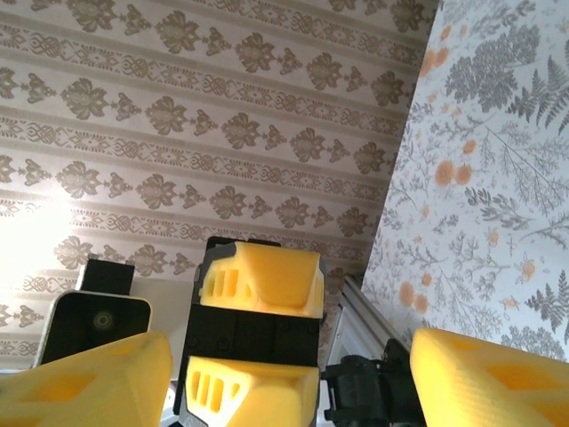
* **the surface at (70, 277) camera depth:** 66.4 cm
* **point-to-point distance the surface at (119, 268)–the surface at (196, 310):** 5.5 cm
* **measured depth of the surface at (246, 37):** 61.7 cm
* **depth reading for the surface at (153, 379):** 8.3 cm
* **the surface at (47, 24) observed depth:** 54.9 cm
